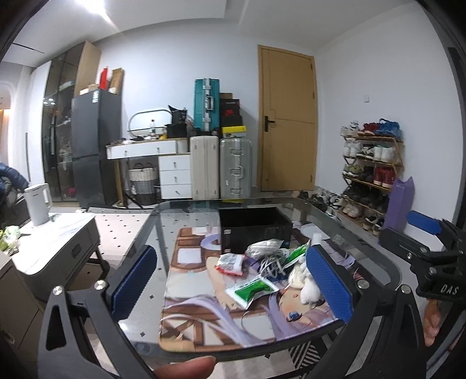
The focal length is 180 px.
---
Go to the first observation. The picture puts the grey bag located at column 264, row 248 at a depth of 0.31 m.
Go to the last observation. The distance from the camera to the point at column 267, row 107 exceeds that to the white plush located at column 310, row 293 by 1.92 m.
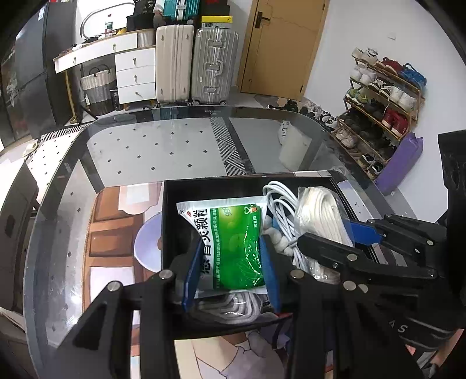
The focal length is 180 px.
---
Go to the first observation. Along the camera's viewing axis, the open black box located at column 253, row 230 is 0.39 m out.
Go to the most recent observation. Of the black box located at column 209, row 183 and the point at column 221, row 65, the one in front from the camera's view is the black box located at column 209, row 183.
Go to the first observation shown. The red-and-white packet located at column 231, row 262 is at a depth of 0.33 m.
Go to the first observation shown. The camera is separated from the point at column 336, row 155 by 2.01 m.
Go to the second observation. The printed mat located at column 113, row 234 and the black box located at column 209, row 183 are 0.13 m apart.
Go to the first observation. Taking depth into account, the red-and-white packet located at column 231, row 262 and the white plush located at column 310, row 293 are 0.16 m apart.
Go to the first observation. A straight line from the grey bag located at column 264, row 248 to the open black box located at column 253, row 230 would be 0.09 m long.
